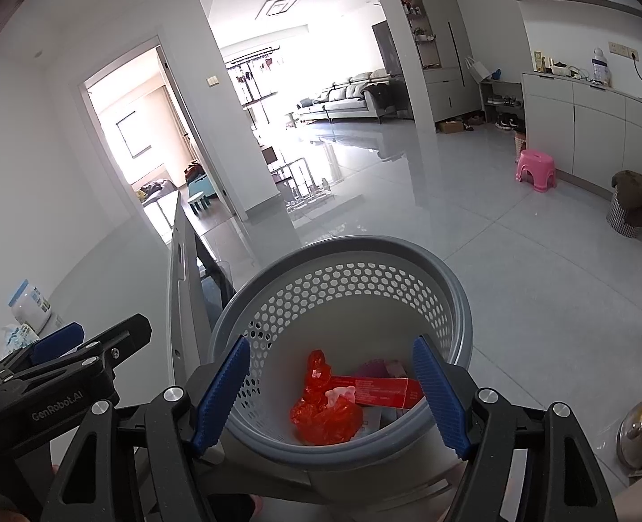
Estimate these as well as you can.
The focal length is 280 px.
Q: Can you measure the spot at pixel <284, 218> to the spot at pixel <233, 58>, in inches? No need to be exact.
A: 218
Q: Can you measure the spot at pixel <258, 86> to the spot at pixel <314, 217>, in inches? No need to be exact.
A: 214
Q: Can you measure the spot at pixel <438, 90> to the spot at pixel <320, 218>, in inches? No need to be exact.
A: 94
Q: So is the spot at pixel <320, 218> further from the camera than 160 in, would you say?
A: No
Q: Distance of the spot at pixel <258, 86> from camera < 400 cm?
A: No
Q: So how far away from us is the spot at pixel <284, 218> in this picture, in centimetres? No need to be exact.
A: 223
